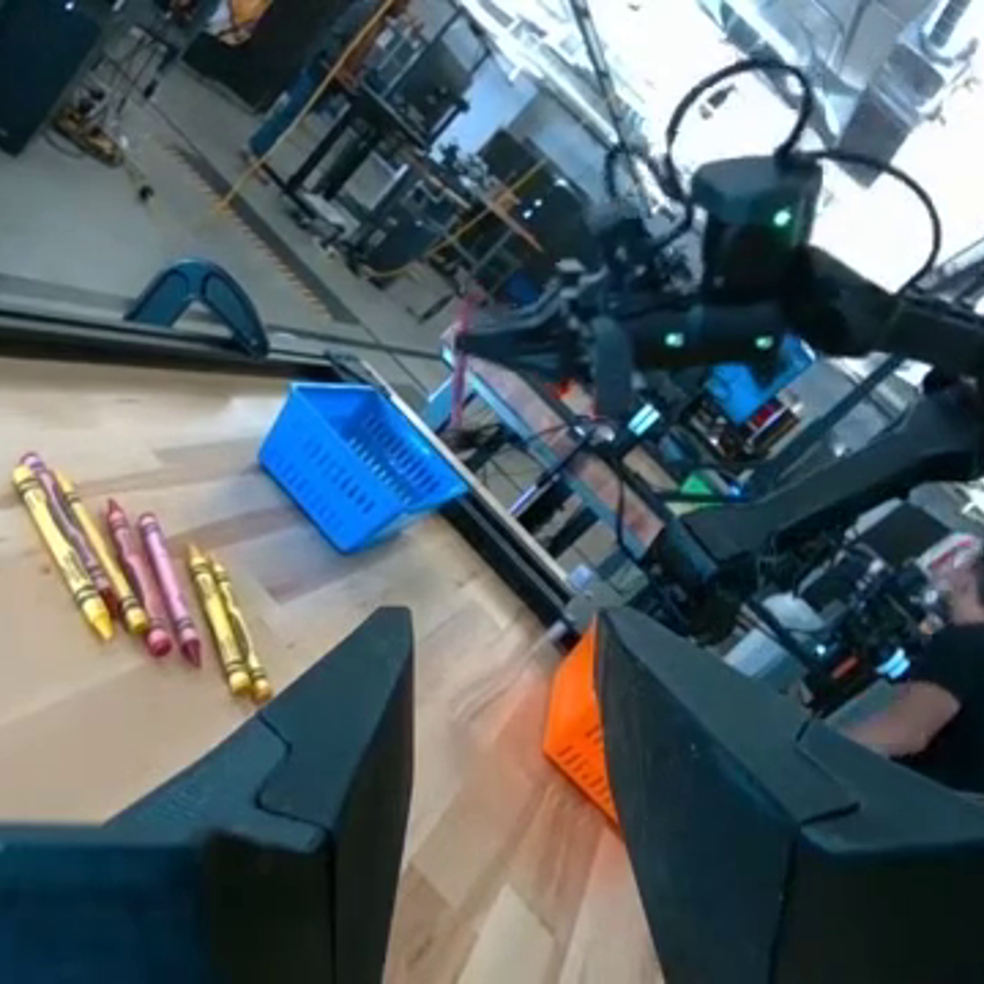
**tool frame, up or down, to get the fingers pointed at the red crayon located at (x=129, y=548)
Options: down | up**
down

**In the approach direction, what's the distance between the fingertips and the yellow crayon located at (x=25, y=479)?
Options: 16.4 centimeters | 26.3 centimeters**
26.3 centimeters

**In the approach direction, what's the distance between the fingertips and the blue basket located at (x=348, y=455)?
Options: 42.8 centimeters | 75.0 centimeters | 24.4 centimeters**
42.8 centimeters

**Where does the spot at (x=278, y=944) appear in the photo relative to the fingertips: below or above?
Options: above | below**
below

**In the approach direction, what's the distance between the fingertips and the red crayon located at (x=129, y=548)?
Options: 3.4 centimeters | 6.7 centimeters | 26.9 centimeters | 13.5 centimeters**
26.9 centimeters

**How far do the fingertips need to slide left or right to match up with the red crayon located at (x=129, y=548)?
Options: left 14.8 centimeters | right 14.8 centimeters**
left 14.8 centimeters

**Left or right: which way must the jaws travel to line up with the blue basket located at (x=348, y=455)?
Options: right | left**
left

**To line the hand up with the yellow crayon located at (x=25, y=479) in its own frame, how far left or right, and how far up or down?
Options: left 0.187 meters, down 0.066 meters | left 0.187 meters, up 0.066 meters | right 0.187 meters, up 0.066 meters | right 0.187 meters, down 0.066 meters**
left 0.187 meters, down 0.066 meters

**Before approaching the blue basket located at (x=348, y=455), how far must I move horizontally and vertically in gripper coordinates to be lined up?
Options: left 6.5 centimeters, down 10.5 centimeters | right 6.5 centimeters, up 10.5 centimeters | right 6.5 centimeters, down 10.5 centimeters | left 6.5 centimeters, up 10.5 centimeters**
left 6.5 centimeters, down 10.5 centimeters

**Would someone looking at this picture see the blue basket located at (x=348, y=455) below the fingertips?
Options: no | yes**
no

